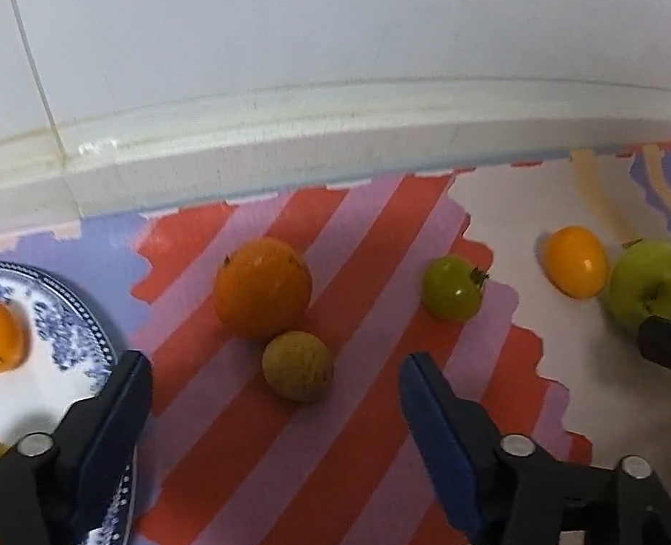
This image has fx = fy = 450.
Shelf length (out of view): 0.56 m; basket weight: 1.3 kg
In this picture, how far from the camera is the blue-and-white plate @ (64, 330), in mm? Reply in plain English.

It's roughly 161 mm from the lens.

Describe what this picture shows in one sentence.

A gripper is held over a colorful patterned surface with several small round fruits on it and part of a decorated plate at the left.

Looking at this photo, what's the depth of the brownish round fruit @ (296, 366), in mm? Reply in plain English.

Looks like 154 mm.

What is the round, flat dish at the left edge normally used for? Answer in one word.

Serving

is the green tomato @ (453, 286) closer than 100 mm to the camera

No.

What depth does the camera see the point at (352, 429) at, in mm? Reply in plain English.

Roughly 158 mm.

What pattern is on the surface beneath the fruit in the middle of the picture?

It has diagonal red and pinkish-purple stripes.

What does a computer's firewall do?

Filters network traffic

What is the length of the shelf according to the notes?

0.56 m

